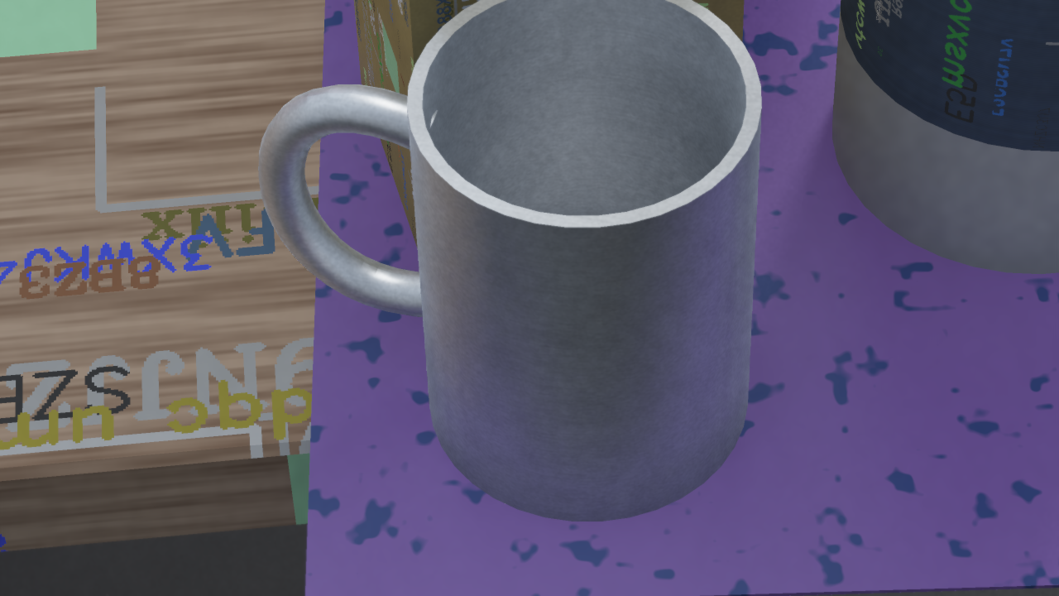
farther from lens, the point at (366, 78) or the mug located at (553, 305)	the point at (366, 78)
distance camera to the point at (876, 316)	69.5 cm
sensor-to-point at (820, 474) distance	66.6 cm
